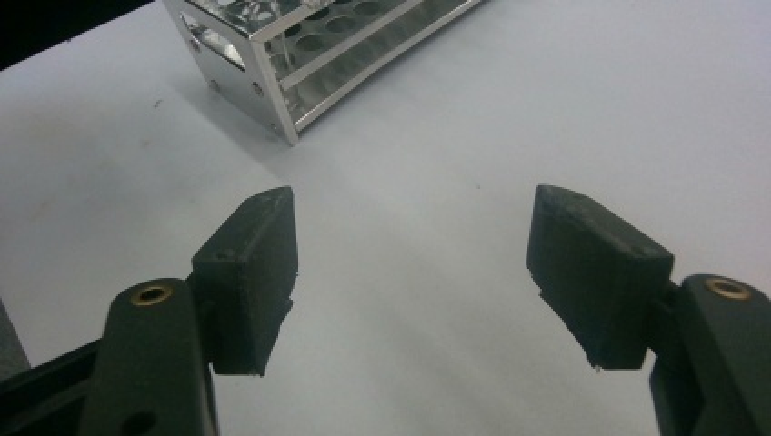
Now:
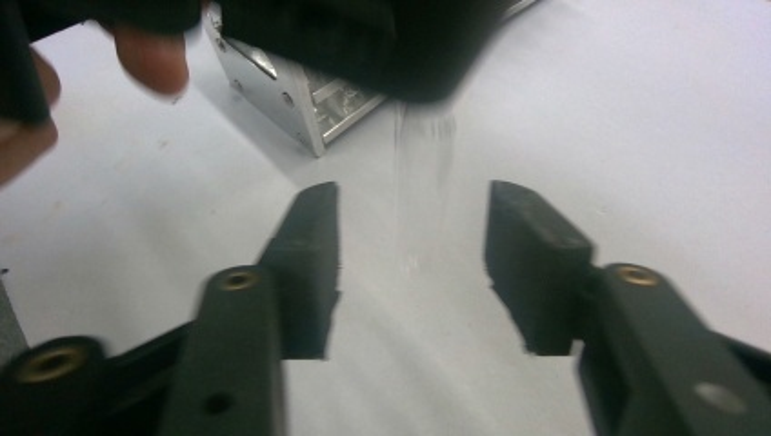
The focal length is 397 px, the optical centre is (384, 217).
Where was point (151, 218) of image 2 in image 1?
[134, 211]
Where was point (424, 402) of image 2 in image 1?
[395, 361]
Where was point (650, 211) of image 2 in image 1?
[611, 173]
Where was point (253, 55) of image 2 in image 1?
[225, 51]
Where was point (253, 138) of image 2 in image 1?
[231, 133]
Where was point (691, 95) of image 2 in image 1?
[649, 66]
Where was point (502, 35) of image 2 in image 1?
[468, 24]
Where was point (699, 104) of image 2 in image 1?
[656, 74]
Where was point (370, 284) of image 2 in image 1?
[342, 257]
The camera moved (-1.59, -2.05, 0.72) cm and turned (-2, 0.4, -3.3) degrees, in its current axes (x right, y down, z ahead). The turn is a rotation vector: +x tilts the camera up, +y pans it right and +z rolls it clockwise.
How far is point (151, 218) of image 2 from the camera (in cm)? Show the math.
Same point in image 1: (134, 211)
Lens distortion: small
Corrected for the turn = (134, 211) rotated by (2, -0.4, 3.3) degrees = (131, 183)
Shift in y = 183 − 218 = -35 px
Pixels from centre = 183 − 217 = -34 px
Depth = (focal length × move down − pixels from centre × move ahead) / shift = (397 × (-2.05) − (-34) × 0.72) / (-35) = (-813.85 − (-24.48)) / (-35) = -789.37 / (-35) = 22.6 cm
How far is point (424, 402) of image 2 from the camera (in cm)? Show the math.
Same point in image 1: (395, 361)
Lens distortion: small
Corrected for the turn = (395, 361) rotated by (2, -0.4, 3.3) degrees = (384, 346)
Shift in y = 346 − 402 = -56 px
Pixels from centre = 346 − 217 = 129 px
Depth = (focal length × move down − pixels from centre × move ahead) / shift = (397 × (-2.05) − 129 × 0.72) / (-56) = (-813.85 − 92.88) / (-56) = -906.73 / (-56) = 16.2 cm
